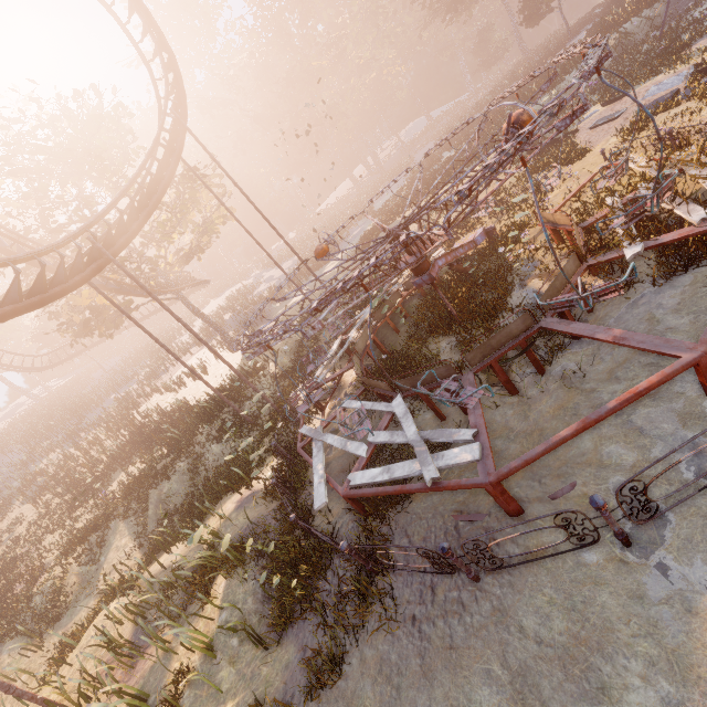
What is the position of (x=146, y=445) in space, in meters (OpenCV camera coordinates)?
(-13.42, 5.98, 22.91)

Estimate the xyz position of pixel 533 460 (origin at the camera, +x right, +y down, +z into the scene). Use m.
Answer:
(2.54, 1.51, 5.00)

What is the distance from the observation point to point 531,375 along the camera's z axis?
7.71m

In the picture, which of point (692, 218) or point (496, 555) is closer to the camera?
point (496, 555)

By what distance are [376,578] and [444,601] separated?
153 cm

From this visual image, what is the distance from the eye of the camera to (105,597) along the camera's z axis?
12.1m

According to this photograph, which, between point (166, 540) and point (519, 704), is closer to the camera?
point (519, 704)

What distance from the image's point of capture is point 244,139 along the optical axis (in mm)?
55906

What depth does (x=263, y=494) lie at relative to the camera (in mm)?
11516

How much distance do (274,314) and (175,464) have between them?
699 inches

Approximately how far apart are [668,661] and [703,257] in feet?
21.0

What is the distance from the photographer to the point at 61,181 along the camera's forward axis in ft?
69.7

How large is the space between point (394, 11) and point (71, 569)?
244 feet

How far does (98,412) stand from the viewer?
3562 cm

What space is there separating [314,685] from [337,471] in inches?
180

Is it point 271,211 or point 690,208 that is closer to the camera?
point 690,208

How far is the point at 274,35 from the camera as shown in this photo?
5312cm

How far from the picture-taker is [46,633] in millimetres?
13812

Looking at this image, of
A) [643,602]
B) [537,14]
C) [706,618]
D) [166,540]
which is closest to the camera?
[706,618]

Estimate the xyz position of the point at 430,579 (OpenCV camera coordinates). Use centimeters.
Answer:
(122, 360, 563)

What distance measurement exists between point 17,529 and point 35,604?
1205 cm

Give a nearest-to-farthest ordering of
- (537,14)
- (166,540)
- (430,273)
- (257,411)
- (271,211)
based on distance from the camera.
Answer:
1. (430,273)
2. (166,540)
3. (257,411)
4. (537,14)
5. (271,211)

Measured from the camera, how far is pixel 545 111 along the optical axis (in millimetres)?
4664
